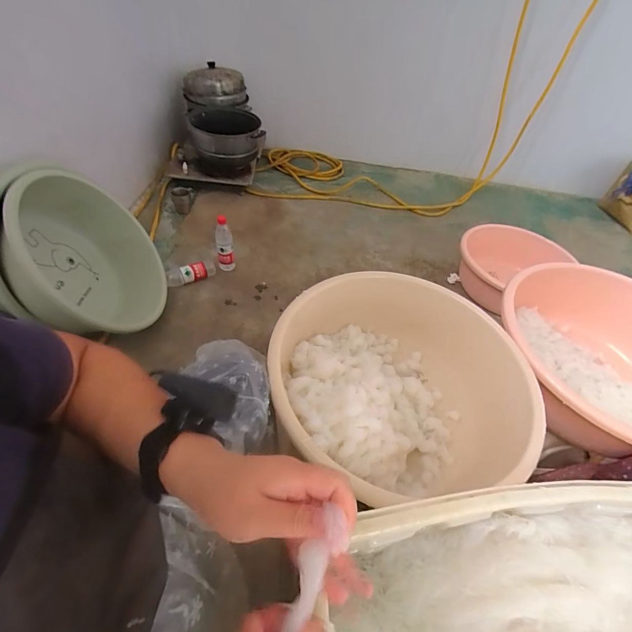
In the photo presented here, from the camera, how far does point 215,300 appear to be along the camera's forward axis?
47.99 inches

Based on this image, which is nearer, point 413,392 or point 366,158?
point 413,392

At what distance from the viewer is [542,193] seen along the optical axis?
2196 millimetres

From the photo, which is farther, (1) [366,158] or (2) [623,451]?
(1) [366,158]

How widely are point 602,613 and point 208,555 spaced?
1.588 ft

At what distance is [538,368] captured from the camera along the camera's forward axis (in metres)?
0.62

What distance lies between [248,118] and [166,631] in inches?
69.16

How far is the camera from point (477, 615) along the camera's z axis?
41.1 cm

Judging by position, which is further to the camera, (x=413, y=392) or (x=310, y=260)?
(x=310, y=260)

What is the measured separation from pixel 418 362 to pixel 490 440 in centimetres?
22.1

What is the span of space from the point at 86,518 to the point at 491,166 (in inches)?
87.77

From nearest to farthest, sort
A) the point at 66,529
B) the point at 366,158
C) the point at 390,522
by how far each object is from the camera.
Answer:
the point at 66,529, the point at 390,522, the point at 366,158

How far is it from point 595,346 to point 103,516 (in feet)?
3.61

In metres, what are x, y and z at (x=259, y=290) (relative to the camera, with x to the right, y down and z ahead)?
(-0.208, -0.096, 1.276)

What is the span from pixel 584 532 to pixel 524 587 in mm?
128

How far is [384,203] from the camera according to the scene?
1.79 meters

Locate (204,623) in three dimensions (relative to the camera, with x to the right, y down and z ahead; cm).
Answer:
(-12.7, 34.9, 39.2)

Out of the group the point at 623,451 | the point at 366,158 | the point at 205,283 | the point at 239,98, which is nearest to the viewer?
the point at 623,451

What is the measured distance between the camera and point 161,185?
5.276ft

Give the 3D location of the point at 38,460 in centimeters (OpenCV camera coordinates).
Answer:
(-18.2, 9.5, 22.7)

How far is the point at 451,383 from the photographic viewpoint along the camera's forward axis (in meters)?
0.78

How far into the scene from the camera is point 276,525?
0.24 meters

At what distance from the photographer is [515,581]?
0.43 m
